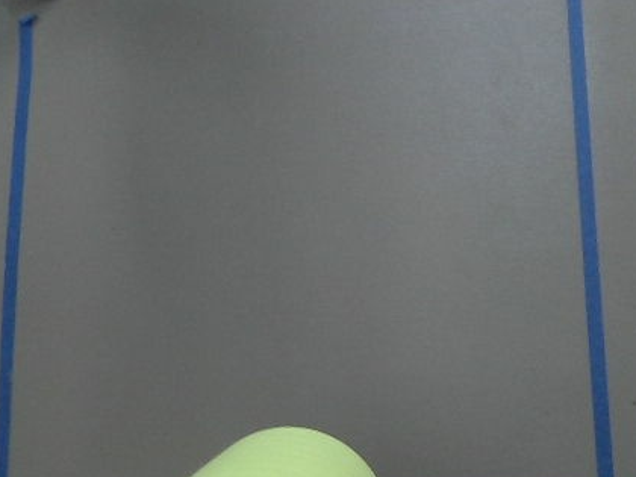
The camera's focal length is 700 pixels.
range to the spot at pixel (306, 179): 49.0 centimeters
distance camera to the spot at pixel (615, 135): 47.3 centimeters
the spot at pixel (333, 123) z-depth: 49.7 centimeters
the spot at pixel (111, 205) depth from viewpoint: 50.0 centimeters
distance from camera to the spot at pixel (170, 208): 49.5 centimeters
